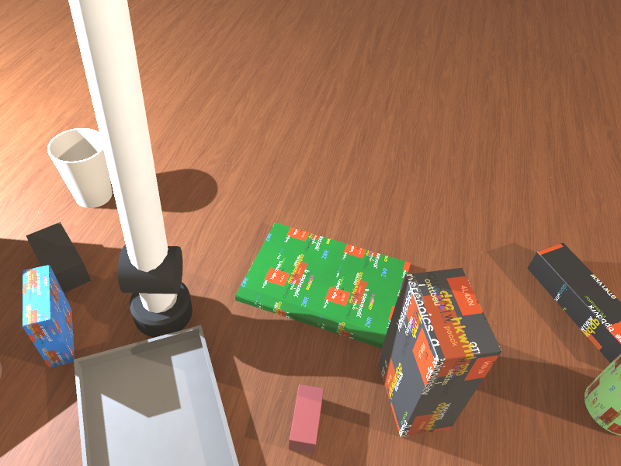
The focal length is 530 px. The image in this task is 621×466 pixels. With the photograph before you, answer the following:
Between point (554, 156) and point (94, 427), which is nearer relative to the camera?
point (94, 427)

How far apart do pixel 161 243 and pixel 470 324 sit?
313mm

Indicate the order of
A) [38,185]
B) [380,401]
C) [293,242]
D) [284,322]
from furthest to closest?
[38,185], [293,242], [284,322], [380,401]

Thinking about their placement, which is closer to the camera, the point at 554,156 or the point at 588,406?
the point at 588,406

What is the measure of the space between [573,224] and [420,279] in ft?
1.40

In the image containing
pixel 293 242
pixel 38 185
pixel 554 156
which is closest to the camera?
pixel 293 242

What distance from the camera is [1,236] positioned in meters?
0.72

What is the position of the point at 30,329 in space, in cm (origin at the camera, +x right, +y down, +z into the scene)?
(-28.4, 9.8, 53.7)

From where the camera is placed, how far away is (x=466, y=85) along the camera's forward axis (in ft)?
3.41

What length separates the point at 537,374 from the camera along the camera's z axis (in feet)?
2.05

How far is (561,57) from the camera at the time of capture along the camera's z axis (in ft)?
3.72

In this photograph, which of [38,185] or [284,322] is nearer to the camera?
[284,322]

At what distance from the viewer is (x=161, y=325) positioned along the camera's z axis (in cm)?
60.6

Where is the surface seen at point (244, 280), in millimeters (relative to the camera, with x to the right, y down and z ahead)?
(-84, 61, 678)

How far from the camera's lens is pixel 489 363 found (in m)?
0.47

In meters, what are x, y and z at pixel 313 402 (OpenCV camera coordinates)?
(0.004, 0.179, 0.559)

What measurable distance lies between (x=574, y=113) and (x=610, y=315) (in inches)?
19.51

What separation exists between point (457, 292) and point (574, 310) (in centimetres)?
27.6

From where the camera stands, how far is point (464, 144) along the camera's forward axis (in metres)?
0.91

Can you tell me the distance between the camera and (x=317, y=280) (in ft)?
2.25

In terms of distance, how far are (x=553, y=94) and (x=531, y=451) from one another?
0.73 metres

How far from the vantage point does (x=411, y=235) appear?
76.3 cm

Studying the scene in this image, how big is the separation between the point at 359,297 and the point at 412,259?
11.0cm
